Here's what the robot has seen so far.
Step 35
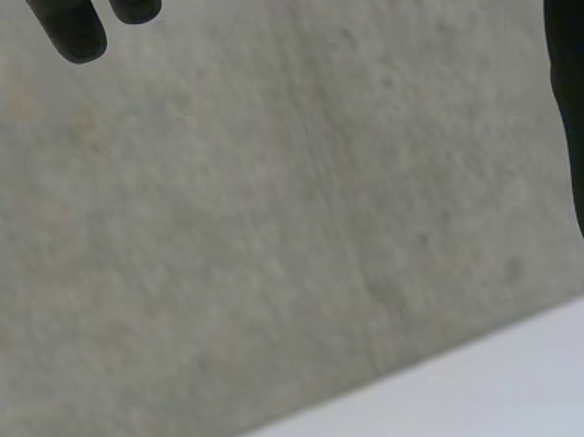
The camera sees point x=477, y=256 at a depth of 30.2 in.
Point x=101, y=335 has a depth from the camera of 26.8 in.
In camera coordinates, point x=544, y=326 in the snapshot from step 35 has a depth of 29.7 in.
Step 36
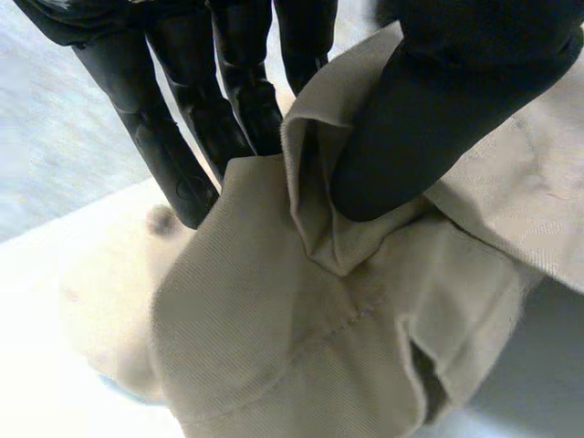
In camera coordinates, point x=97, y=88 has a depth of 24.1 in.
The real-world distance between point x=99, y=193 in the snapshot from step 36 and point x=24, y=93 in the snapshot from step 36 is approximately 7.6 in.
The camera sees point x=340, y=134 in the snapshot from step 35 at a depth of 28.3 in.
